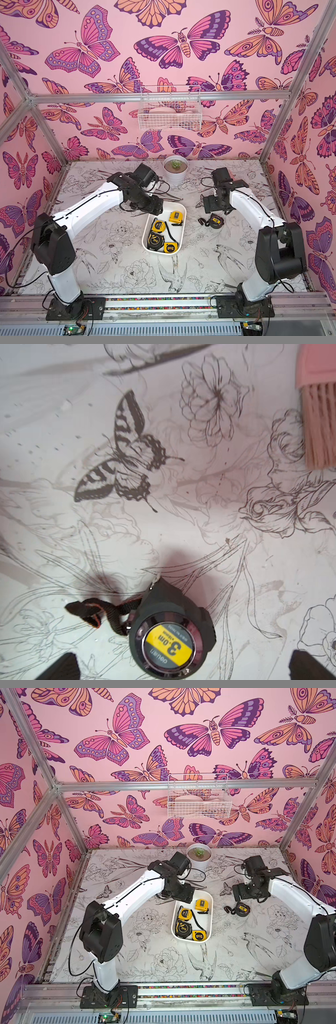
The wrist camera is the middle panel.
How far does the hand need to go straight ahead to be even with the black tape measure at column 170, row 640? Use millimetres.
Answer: 52 mm ahead.
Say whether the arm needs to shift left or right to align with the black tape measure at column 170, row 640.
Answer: Left for the black tape measure at column 170, row 640.
